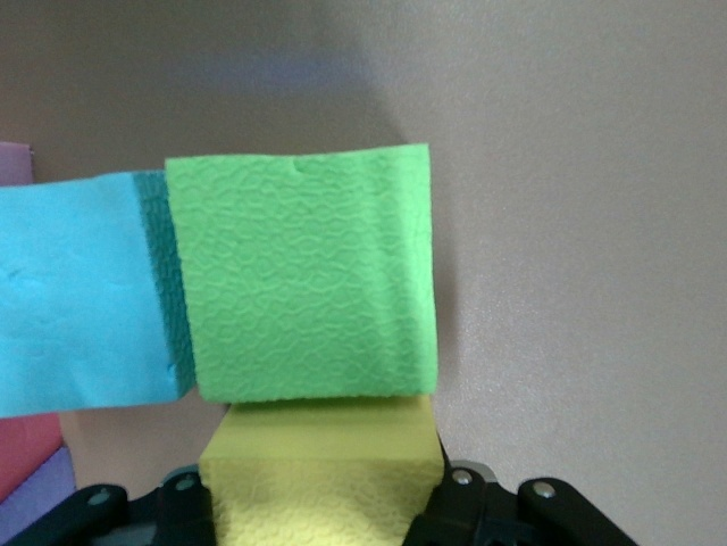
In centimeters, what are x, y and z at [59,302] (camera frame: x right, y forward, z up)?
(-7.5, 10.6, -0.7)

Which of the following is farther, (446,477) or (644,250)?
(644,250)

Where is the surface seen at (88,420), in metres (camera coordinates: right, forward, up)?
(-0.112, 0.175, -0.059)

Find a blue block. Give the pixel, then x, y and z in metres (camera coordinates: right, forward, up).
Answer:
(80, 296), at (-0.070, 0.106, -0.005)

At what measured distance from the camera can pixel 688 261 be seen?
158 millimetres

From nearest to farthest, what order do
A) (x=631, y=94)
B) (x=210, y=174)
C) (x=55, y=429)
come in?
(x=210, y=174)
(x=631, y=94)
(x=55, y=429)

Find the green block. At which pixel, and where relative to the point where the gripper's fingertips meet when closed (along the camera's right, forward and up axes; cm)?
[308,279], offset (-0.3, -6.2, 5.9)

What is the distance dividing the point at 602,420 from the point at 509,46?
0.470 feet

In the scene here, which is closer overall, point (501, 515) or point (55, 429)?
point (501, 515)

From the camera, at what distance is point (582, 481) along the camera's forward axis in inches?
6.98

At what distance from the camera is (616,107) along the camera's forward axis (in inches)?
5.84

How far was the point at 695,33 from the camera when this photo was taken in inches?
5.63

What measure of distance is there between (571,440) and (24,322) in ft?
0.613

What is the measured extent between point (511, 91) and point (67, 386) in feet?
0.521

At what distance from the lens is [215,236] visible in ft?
0.329

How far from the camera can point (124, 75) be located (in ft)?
0.491

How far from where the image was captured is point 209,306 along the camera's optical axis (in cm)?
10.4

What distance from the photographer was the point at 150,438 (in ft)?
0.579

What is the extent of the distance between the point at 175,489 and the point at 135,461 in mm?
87

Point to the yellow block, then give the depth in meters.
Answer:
[324, 471], 0.105 meters
